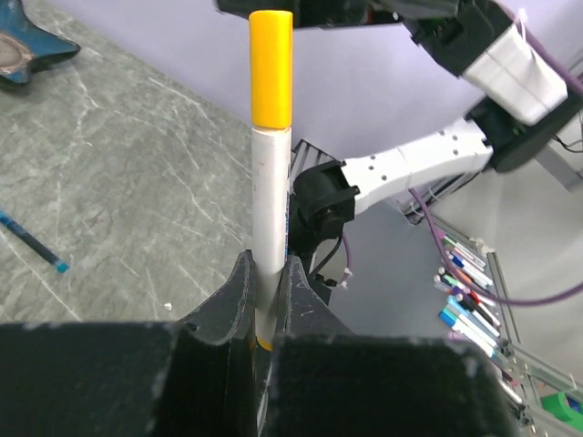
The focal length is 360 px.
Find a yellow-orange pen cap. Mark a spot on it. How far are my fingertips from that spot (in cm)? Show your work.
Where the fingertips would meet: pixel (276, 263), depth ≈ 14.9 cm
Yellow-orange pen cap: pixel (270, 26), depth ≈ 9.0 cm
Ahead = object depth − fingertip depth = 9.0 − 14.9 = -5.9 cm
Right of the fingertips ≈ 0.1 cm
Down from the fingertips ≈ -6.7 cm
Straight-line distance = √(ahead² + right² + down²) = √((-5.9)² + 0.1² + (-6.7)²) = 8.9 cm
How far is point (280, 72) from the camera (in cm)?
9.6
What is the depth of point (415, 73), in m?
0.646
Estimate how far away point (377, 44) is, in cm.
62.5
